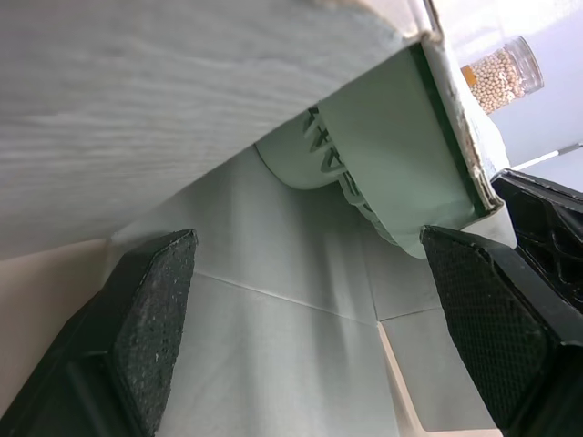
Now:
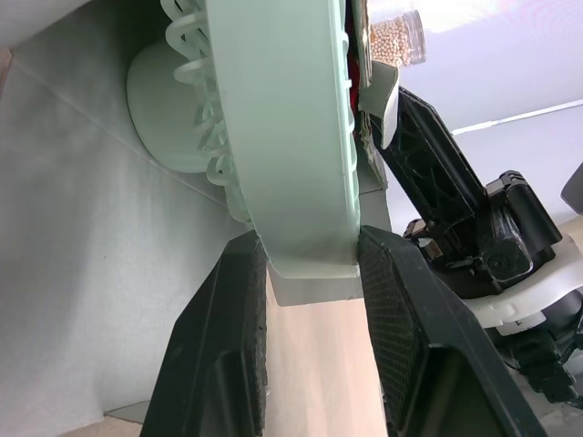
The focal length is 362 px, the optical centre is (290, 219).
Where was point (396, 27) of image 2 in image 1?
[500, 61]
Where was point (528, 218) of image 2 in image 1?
out of view
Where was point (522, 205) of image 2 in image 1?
out of view
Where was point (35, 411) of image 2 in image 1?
out of view
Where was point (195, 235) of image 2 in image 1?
[325, 368]
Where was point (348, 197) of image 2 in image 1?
moved
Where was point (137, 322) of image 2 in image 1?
out of view
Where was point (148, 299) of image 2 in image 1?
out of view
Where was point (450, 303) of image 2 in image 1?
on the gripper
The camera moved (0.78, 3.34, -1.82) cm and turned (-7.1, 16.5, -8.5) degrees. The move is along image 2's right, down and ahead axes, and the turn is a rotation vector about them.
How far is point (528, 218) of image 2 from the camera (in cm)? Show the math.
Match in image 1: out of view, so can't triangulate
Estimated depth ~ 13.6 cm
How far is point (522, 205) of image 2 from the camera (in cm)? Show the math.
Match in image 1: out of view, so can't triangulate
Estimated depth ~ 13.7 cm
